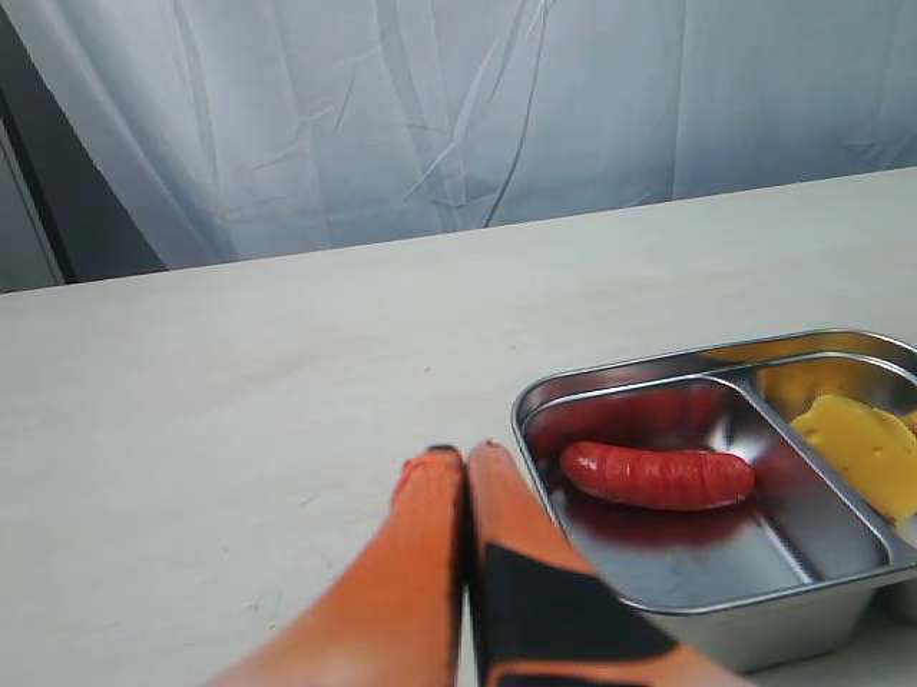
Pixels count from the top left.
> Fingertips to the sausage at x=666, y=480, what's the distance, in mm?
255 millimetres.
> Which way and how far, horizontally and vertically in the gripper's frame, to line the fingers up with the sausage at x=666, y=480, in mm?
102 millimetres to the right; 128 millimetres down.
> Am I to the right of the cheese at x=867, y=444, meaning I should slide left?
No.
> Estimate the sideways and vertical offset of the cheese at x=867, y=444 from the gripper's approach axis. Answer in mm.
193 millimetres to the right; 105 millimetres down.
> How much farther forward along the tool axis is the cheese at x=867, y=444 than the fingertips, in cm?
19.3 centimetres.
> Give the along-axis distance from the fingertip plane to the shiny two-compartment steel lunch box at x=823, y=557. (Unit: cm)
15.3 centimetres.
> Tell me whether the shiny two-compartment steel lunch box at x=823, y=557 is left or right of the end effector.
Right.
